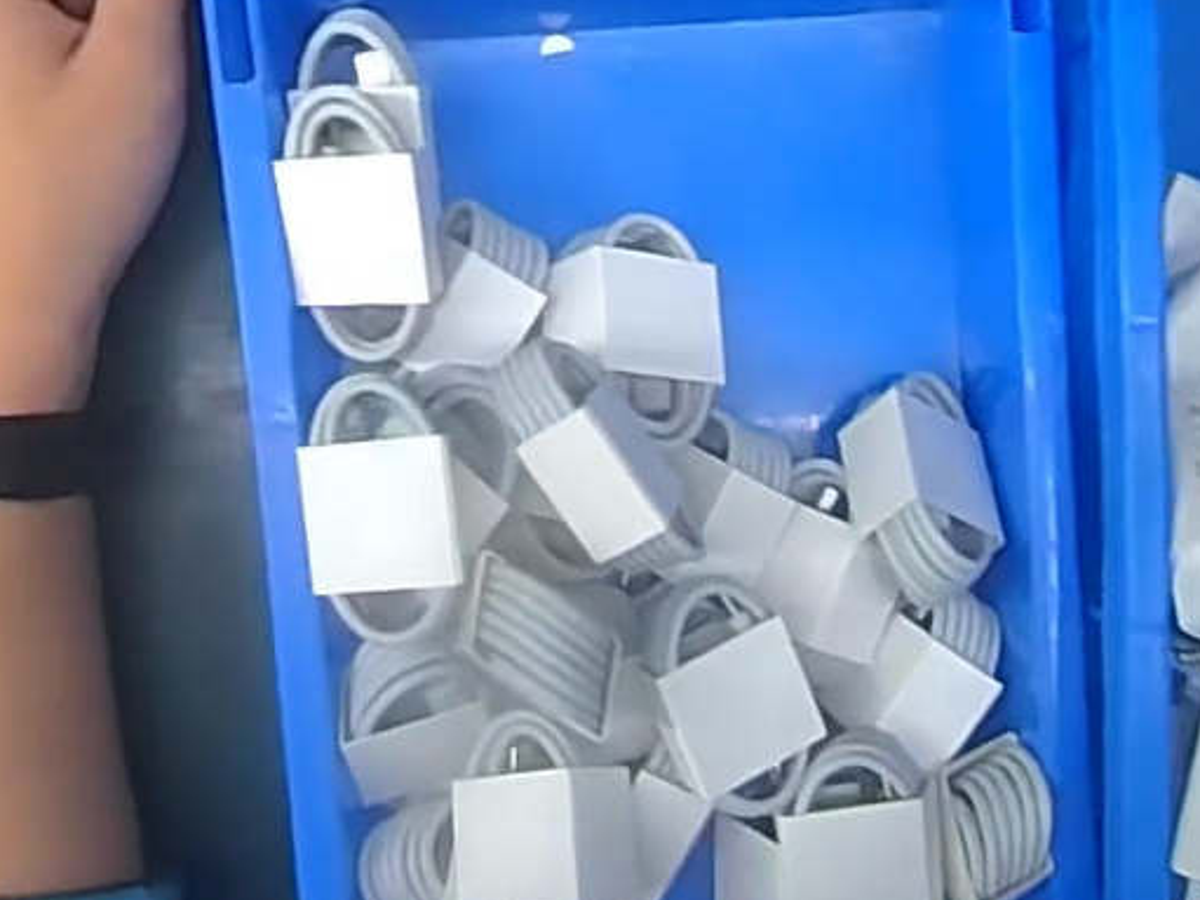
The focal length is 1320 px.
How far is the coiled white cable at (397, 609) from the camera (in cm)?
32.0
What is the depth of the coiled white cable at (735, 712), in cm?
34.3
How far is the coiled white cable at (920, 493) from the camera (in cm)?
36.1
